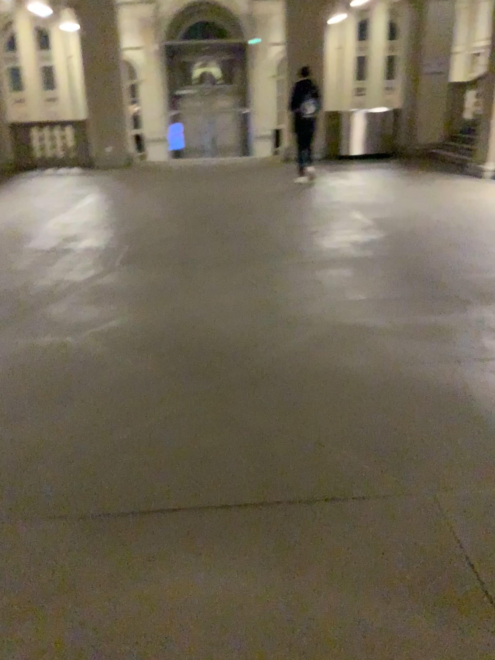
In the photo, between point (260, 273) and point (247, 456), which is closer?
point (247, 456)

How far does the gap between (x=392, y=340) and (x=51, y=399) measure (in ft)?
6.09

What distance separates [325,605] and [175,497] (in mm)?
661

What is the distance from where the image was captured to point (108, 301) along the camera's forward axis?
393 cm

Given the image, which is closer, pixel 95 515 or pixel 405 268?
pixel 95 515

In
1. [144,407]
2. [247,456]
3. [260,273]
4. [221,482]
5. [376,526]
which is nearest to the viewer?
[376,526]

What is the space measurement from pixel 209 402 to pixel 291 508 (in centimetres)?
80

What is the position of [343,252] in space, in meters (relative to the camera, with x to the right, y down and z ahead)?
(0.86, -0.63, 4.96)

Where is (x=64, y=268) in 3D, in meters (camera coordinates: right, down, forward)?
(-1.57, -0.47, 4.79)

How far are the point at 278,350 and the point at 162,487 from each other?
4.09 feet

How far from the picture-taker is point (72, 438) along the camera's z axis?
2330mm

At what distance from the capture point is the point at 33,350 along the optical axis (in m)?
3.19

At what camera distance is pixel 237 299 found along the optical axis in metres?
3.89

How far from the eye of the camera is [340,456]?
217 cm

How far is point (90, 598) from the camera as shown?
157 centimetres

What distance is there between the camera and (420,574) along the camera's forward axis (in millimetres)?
1615

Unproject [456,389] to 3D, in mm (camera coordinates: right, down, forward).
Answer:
(1002, 318, 2643)

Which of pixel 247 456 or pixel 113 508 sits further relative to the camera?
pixel 247 456

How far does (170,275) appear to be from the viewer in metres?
4.45

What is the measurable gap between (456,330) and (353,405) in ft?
3.74

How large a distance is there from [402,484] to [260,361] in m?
1.15

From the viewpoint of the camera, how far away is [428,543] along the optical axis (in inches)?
68.0

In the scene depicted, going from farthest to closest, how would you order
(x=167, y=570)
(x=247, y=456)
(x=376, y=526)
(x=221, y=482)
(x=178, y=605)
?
(x=247, y=456) > (x=221, y=482) > (x=376, y=526) > (x=167, y=570) > (x=178, y=605)
